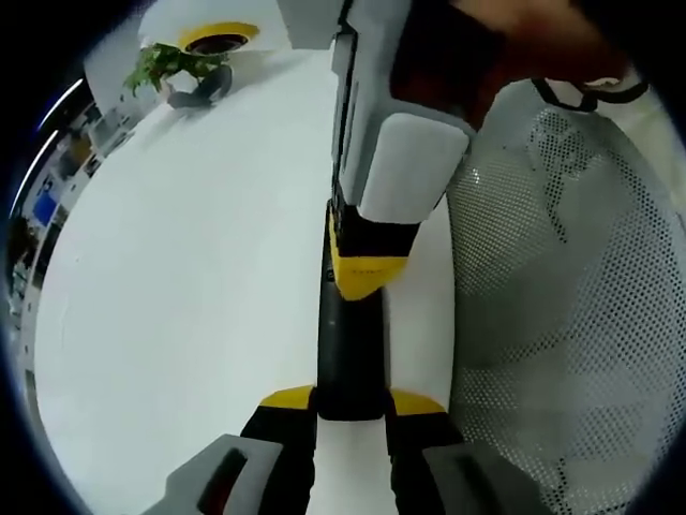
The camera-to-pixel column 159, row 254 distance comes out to 16.5 centimetres.
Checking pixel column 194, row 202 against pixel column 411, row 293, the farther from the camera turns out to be pixel column 194, row 202.
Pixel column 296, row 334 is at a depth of 13.9 centimetres.
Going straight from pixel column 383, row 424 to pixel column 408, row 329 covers 6.3 centimetres.
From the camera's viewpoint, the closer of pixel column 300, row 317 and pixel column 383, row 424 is pixel column 383, row 424.
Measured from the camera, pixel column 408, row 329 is 13.9 centimetres away.
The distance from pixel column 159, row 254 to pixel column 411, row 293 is 23.7 centimetres.
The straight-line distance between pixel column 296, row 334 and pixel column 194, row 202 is 18.3 centimetres.
